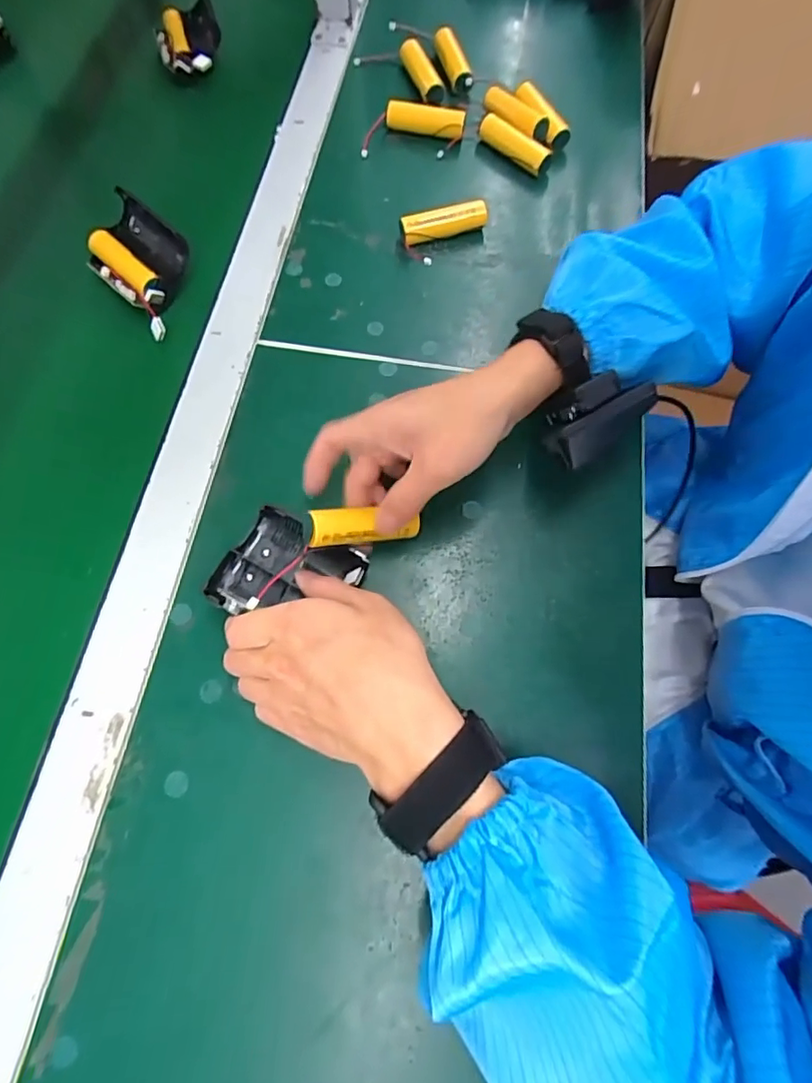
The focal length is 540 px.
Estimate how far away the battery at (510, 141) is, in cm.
49.0
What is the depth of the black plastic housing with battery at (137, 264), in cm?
42.3
